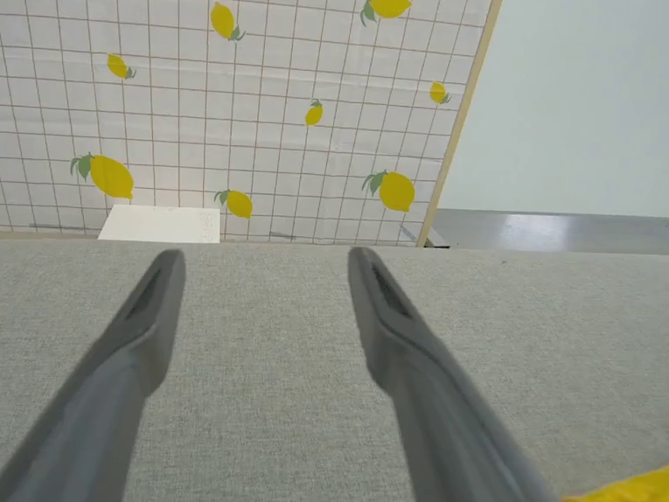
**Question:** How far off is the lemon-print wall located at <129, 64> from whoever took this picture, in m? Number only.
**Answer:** 0.683

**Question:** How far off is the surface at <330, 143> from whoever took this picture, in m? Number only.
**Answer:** 0.860

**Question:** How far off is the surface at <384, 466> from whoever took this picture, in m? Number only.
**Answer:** 0.220

